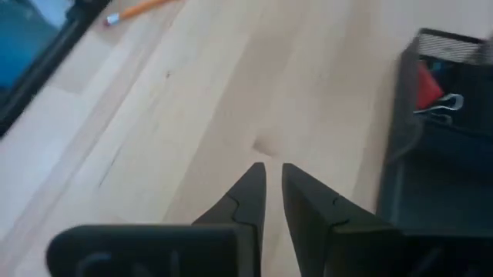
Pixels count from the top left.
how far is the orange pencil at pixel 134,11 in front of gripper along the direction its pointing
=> Looks like 226 millimetres.
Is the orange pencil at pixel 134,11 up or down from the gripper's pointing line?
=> Move up.
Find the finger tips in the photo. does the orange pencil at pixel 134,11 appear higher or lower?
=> The orange pencil at pixel 134,11 is higher in the photo.
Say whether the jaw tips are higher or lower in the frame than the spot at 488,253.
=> In the frame, the jaw tips appear higher than the spot at 488,253.
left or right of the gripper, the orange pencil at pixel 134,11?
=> I'd say left.
